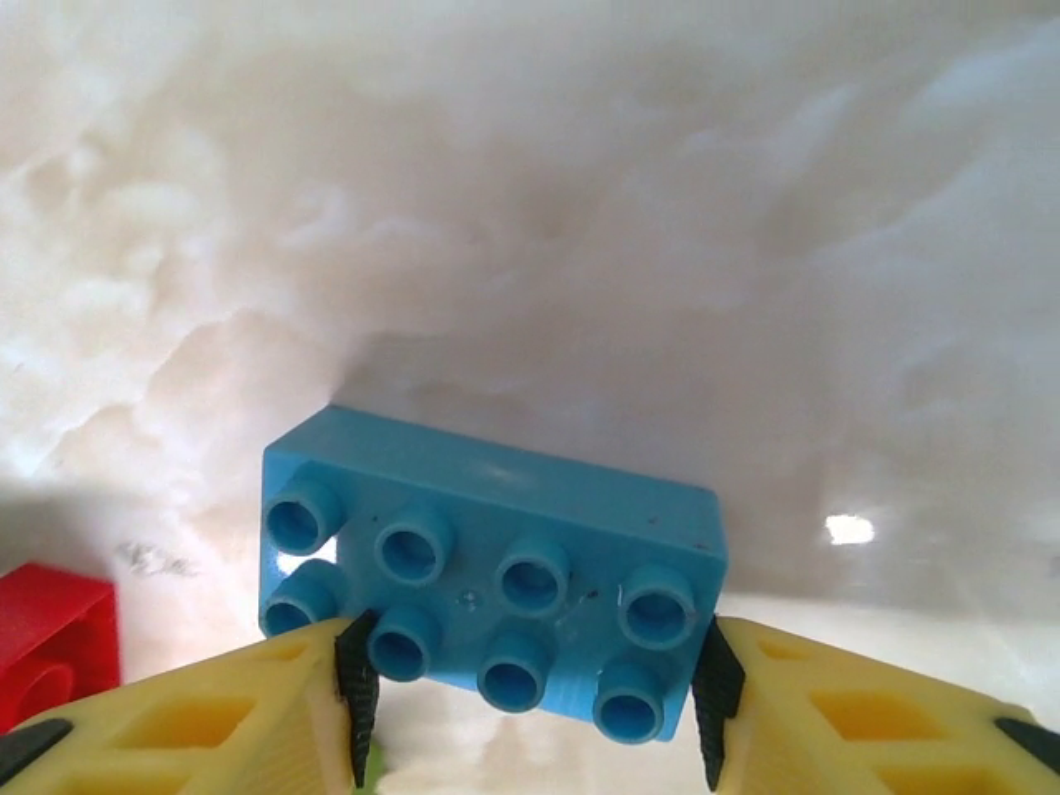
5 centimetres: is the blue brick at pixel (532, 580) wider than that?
no

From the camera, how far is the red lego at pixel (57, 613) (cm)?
12 centimetres

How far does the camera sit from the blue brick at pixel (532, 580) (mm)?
88 millimetres

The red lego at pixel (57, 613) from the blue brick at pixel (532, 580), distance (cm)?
9 centimetres

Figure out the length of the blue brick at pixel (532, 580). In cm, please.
6 centimetres

